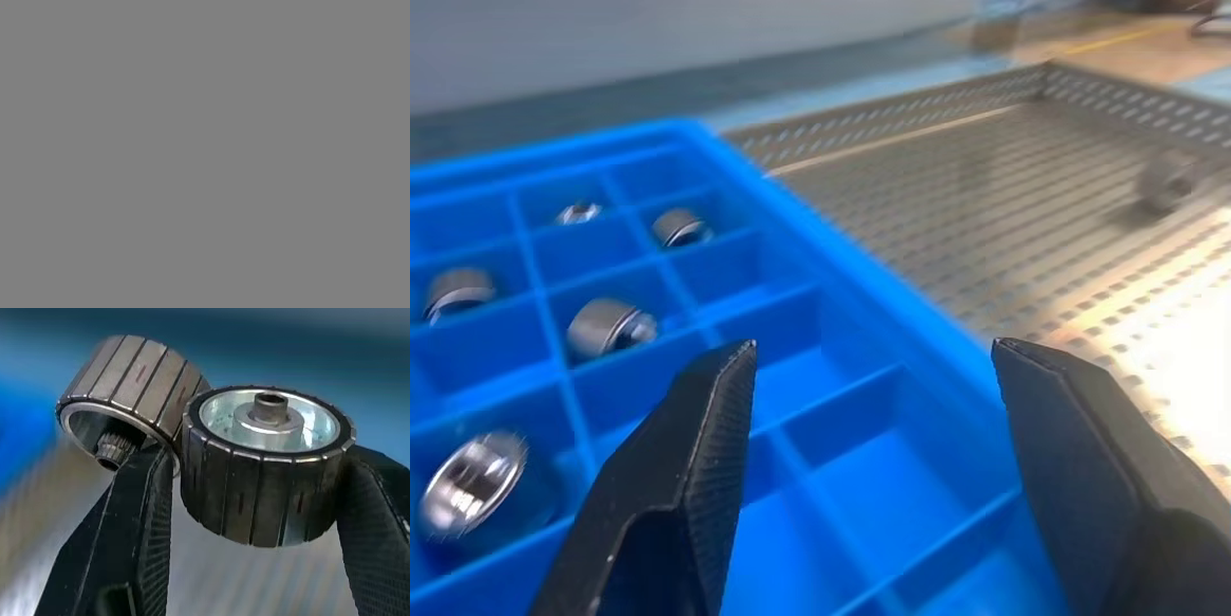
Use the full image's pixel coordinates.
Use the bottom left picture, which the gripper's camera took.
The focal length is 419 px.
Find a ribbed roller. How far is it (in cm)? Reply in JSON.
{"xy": [262, 462], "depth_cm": 7.7}
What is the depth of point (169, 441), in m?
0.096
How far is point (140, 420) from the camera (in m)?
0.095
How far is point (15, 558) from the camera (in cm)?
31.5
